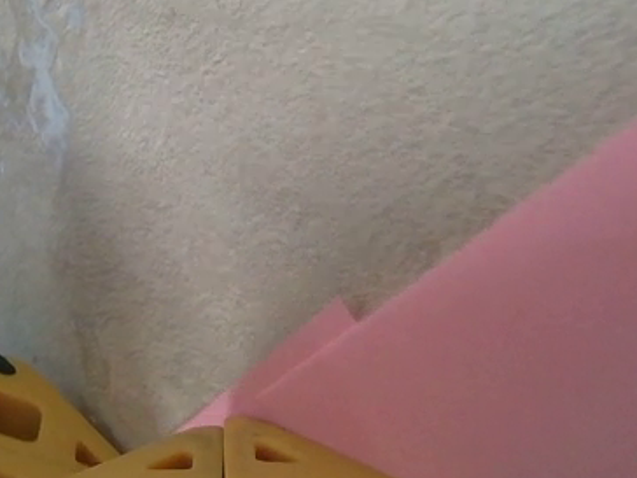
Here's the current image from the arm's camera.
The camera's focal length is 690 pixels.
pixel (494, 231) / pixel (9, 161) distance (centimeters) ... 9.5
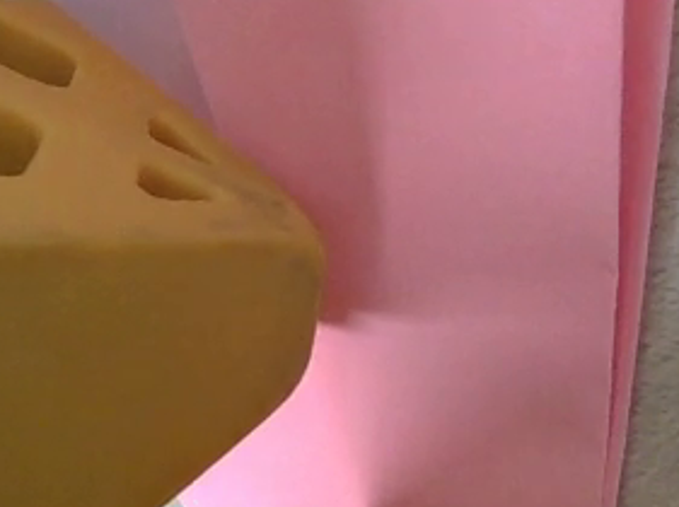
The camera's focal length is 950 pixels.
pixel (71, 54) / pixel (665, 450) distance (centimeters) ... 5.7
